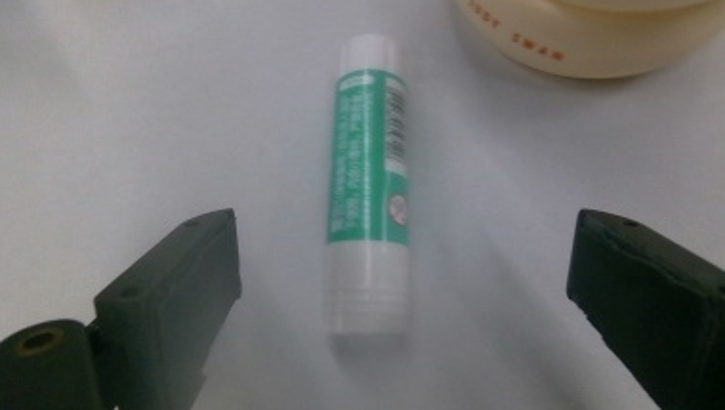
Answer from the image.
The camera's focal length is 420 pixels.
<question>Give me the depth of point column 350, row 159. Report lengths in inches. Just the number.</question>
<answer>5.0</answer>
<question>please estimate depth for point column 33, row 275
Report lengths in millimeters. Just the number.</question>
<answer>158</answer>
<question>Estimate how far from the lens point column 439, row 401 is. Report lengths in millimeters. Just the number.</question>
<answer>127</answer>
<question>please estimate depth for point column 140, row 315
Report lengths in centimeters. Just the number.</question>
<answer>6.2</answer>
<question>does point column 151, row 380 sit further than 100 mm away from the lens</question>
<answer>No</answer>
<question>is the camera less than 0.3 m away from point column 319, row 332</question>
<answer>Yes</answer>
